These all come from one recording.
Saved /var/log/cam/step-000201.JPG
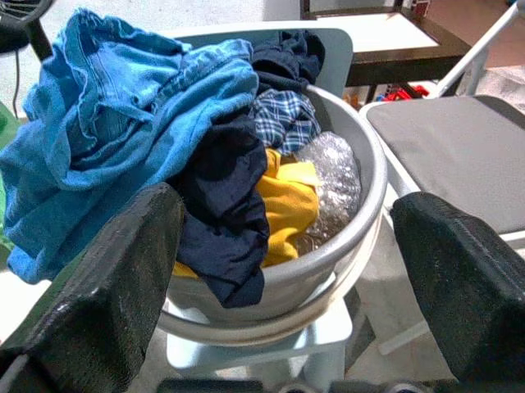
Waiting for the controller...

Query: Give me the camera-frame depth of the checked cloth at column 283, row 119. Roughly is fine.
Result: About 34 cm
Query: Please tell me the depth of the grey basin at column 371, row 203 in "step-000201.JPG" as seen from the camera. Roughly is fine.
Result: About 32 cm
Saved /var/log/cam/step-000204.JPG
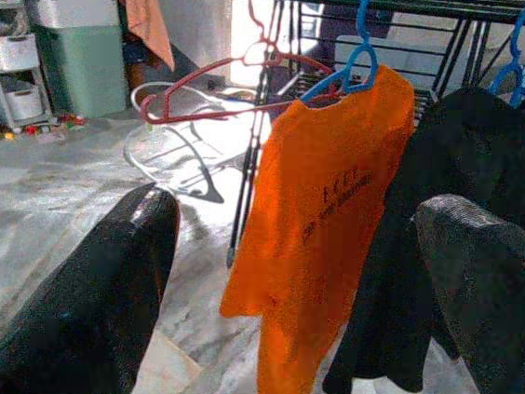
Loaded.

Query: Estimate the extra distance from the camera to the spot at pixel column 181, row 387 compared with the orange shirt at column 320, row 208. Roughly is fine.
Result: About 38 cm
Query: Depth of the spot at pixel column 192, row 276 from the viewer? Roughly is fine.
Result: About 114 cm
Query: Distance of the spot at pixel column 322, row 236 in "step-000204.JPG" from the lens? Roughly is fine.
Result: About 50 cm
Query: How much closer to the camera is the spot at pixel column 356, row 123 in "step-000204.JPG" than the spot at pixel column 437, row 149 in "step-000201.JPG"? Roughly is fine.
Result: 16 cm
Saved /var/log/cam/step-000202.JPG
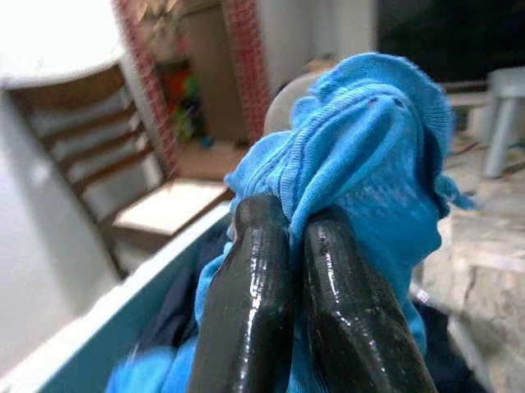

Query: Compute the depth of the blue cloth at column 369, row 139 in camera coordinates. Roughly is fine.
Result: About 9 cm
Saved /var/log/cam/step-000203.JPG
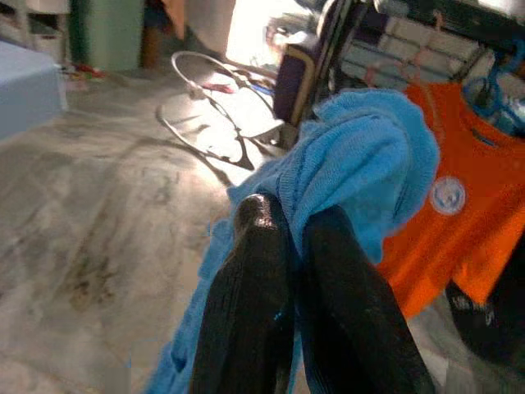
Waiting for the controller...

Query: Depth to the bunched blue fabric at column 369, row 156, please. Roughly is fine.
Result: About 9 cm
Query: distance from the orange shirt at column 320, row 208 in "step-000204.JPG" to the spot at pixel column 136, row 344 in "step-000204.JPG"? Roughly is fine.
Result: About 42 cm
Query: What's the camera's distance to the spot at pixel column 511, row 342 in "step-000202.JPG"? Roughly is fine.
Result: About 93 cm
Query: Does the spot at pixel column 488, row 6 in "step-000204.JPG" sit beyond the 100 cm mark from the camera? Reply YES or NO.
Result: NO
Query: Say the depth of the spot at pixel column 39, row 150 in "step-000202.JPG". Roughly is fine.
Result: About 98 cm
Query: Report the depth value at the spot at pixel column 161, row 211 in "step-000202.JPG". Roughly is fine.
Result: About 97 cm
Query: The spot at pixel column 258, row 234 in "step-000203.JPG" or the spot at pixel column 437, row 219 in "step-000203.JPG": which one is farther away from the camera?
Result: The spot at pixel column 437, row 219 in "step-000203.JPG"
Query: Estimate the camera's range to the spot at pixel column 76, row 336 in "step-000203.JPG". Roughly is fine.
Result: About 78 cm
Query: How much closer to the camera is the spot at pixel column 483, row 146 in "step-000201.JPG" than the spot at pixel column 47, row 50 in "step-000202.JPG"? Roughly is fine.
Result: 30 cm
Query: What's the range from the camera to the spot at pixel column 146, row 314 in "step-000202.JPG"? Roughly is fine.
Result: About 38 cm
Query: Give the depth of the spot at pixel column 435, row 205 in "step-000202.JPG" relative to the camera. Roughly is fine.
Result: About 12 cm
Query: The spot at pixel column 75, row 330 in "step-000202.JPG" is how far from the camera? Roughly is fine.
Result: About 33 cm
